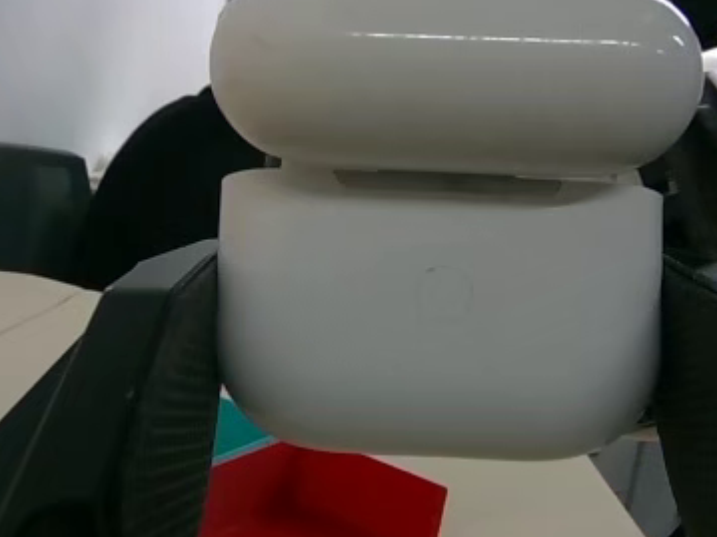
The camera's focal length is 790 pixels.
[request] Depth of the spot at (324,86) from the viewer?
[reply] In camera coordinates, the spot at (324,86) has a depth of 0.079 m.
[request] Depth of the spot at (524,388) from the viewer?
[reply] In camera coordinates, the spot at (524,388) has a depth of 0.085 m.
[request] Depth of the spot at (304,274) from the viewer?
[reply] In camera coordinates, the spot at (304,274) has a depth of 0.088 m.
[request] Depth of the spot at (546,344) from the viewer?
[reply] In camera coordinates, the spot at (546,344) has a depth of 0.085 m.
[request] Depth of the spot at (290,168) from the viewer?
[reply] In camera coordinates, the spot at (290,168) has a depth of 0.092 m.
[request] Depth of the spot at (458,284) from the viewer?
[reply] In camera coordinates, the spot at (458,284) has a depth of 0.086 m.
